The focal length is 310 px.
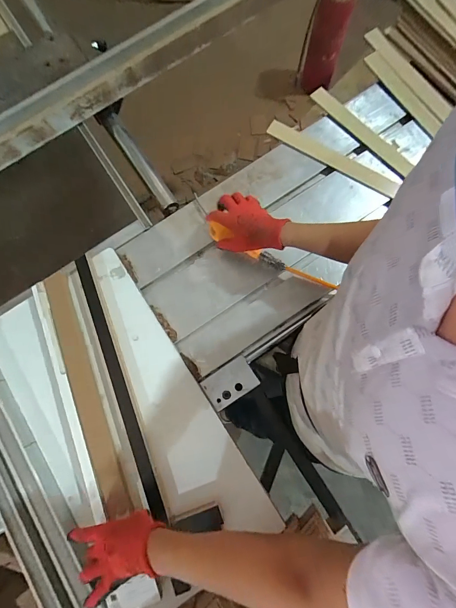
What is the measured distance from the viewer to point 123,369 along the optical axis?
2.132ft

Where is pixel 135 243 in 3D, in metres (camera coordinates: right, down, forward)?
(-0.213, -0.139, 0.710)

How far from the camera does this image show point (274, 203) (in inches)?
28.09

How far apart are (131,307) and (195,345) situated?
16.1cm

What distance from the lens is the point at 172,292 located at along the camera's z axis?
2.274 ft

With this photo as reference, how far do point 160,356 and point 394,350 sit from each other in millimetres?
500

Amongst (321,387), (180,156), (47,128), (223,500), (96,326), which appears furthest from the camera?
(180,156)

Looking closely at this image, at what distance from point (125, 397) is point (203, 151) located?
124.7 centimetres

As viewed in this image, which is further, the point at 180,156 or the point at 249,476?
the point at 180,156

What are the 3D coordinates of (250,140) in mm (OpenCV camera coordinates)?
(105, -786, 1491)

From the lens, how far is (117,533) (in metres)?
0.50

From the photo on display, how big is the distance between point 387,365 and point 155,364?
0.50 m

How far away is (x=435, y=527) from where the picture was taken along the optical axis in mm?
208

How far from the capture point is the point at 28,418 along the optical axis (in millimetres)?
647

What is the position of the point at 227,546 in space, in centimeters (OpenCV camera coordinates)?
(-0.1, 31.7, 40.8)

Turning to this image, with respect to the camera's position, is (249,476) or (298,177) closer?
(249,476)

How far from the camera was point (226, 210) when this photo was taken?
2.068 ft

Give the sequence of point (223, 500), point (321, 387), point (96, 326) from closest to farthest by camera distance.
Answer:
point (321, 387) < point (223, 500) < point (96, 326)

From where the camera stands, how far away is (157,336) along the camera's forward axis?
66.9cm

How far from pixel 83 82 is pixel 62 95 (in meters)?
0.06

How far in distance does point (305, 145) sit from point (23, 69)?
27.58 inches

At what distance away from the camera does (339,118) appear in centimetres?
71.2

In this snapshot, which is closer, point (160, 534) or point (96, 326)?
point (160, 534)
